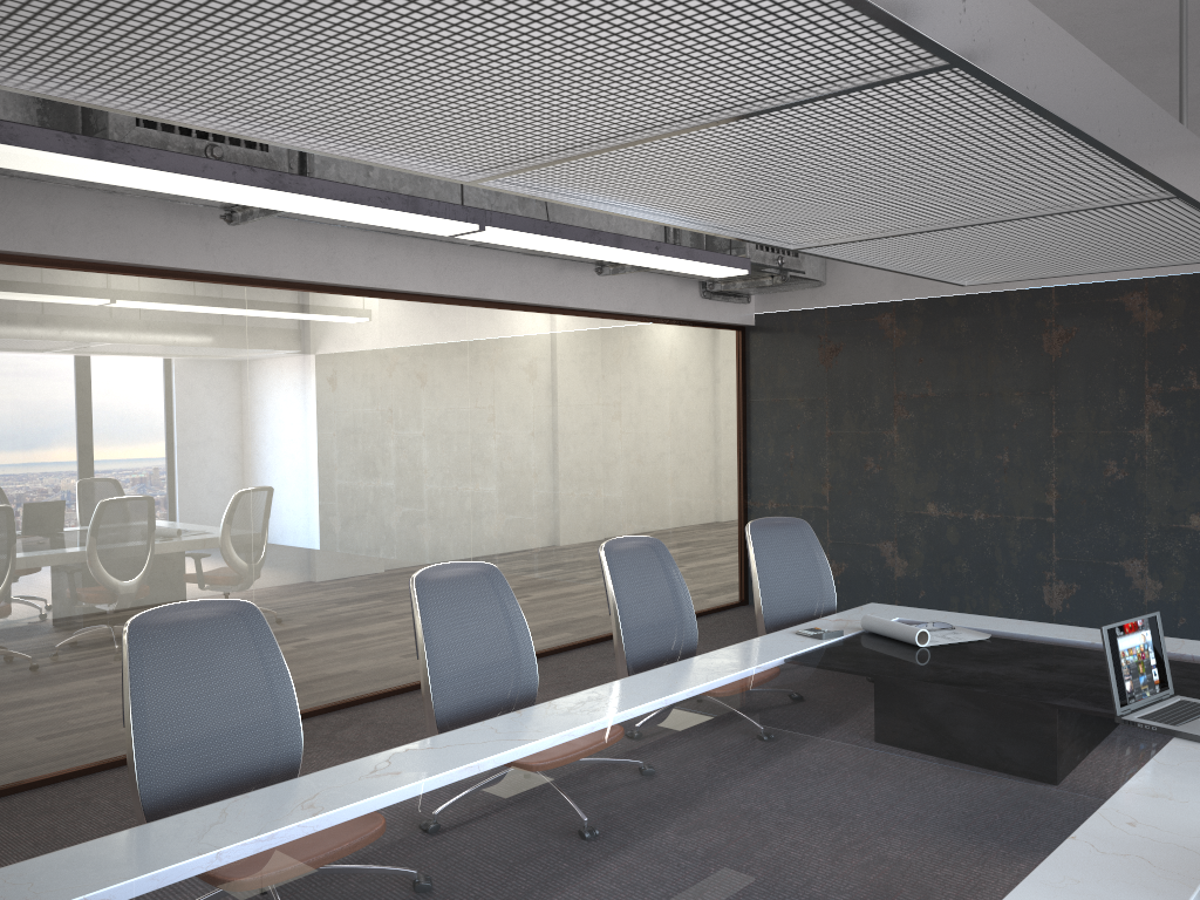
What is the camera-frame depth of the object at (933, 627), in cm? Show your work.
Opposite edges: (917, 624), (954, 627)
Actual size across the line of sight ~ 15.8 cm
Size in pixels = sqrt((954 - 917)**2 + (627 - 624)**2) = 37 px
Focal length ~ 1040 px
Distance = focal length * actual size / size in pixels = 1040 * 15.8 / 37 = 444.1 cm
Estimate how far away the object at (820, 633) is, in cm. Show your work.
Opposite edges: (796, 630), (843, 636)
Actual size across the line of sight ~ 19.7 cm
Size in pixels = sqrt((843 - 796)**2 + (636 - 630)**2) = 47 px
Distance = focal length * actual size / size in pixels = 1040 * 19.7 / 47 = 435.9 cm
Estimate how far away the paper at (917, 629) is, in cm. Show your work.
Opposite edges: (860, 624), (989, 637)
Actual size across the line of sight ~ 53.3 cm
Size in pixels = sqrt((989 - 860)**2 + (637 - 624)**2) = 130 px
Distance = focal length * actual size / size in pixels = 1040 * 53.3 / 130 = 426.4 cm
